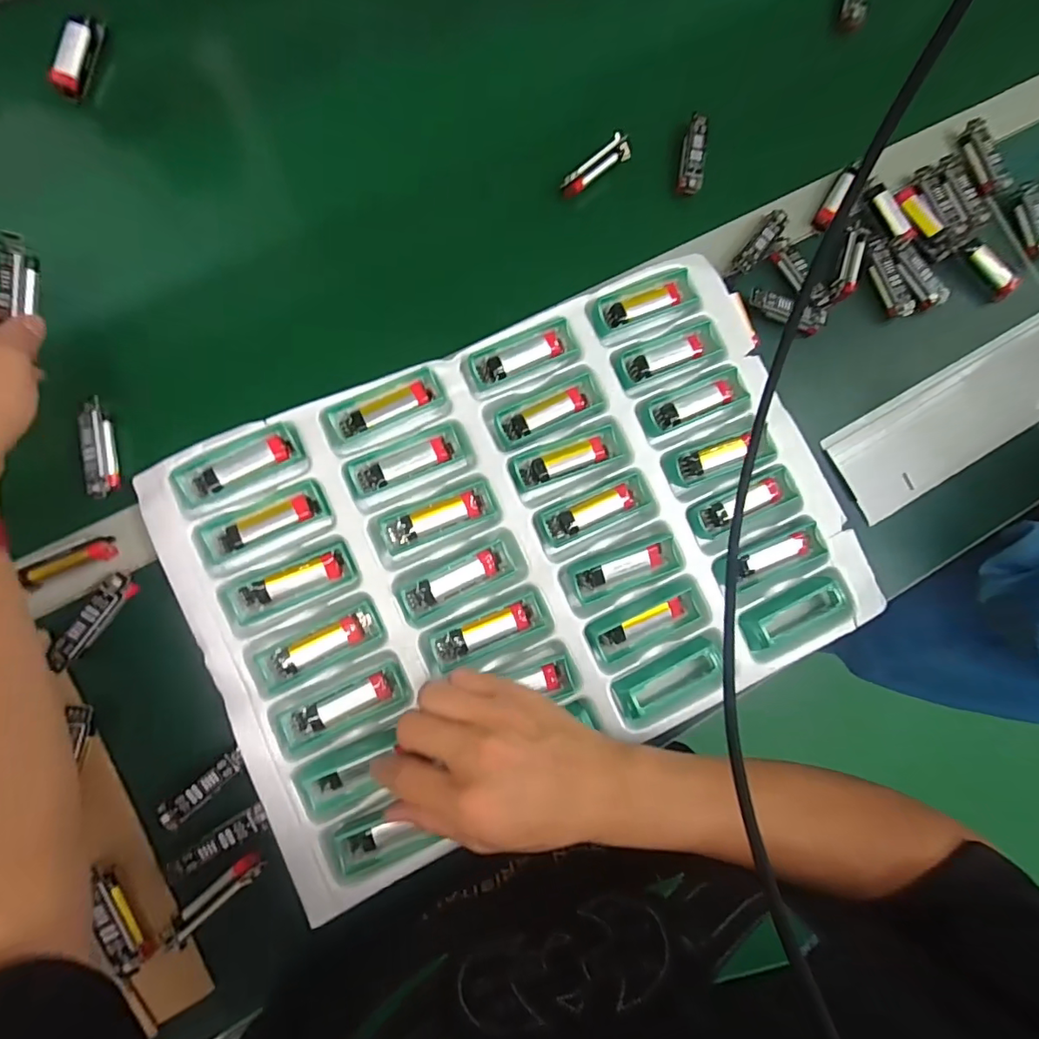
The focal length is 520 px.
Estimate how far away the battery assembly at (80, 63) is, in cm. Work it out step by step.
Edge pixels: (90, 17), (64, 96)
Real size: about 6.3 cm
Size in pixels = sqrt((90 - 64)^2 + (96 - 17)^2) = 83 px
Distance = focal length * real size / size in pixels = 520 * 6.3 / 83 = 39.5 cm
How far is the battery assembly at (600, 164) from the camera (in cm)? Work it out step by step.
Edge pixels: (562, 197), (628, 139)
Real size: about 7.3 cm
Size in pixels = sqrt((628 - 562)^2 + (197 - 139)^2) = 88 px
Distance = focal length * real size / size in pixels = 520 * 7.3 / 88 = 43.1 cm
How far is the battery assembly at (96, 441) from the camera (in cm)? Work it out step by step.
Edge pixels: (93, 397), (107, 497)
Real size: about 7.1 cm
Size in pixels = sqrt((107 - 93)^2 + (497 - 397)^2) = 101 px
Distance = focal length * real size / size in pixels = 520 * 7.1 / 101 = 36.6 cm
